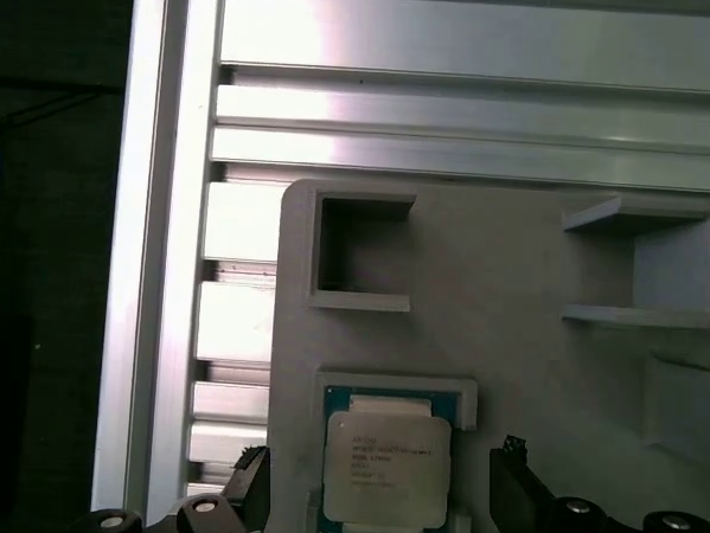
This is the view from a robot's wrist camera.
### Range to pixel 95,25?
1059 mm.

### Range to pixel 519,280?
178 mm.

### Range to pixel 185,269?
186 mm.

### Range to pixel 544,351?
176 mm.

